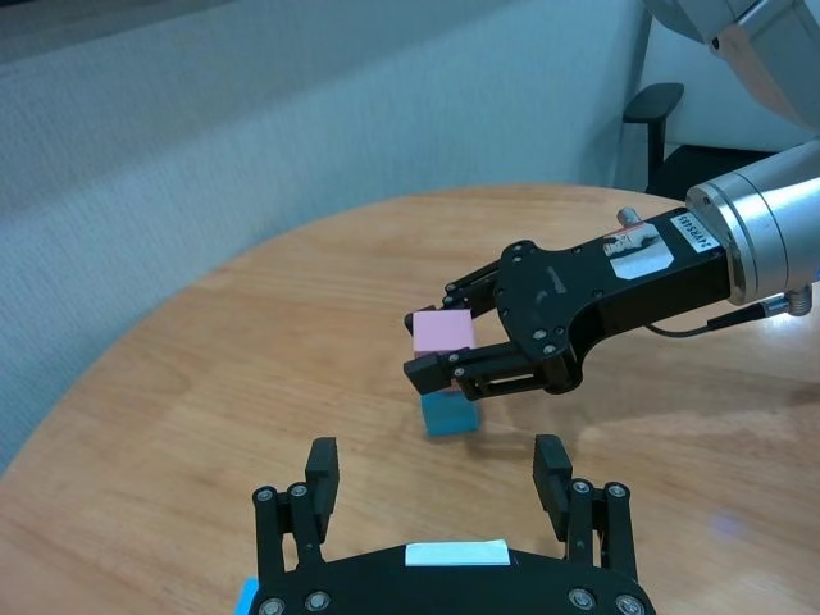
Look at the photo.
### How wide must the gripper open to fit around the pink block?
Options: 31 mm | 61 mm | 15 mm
31 mm

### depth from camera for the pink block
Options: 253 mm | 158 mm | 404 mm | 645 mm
253 mm

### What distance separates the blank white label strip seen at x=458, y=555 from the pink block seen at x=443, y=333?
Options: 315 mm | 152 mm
152 mm

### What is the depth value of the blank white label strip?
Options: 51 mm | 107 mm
107 mm

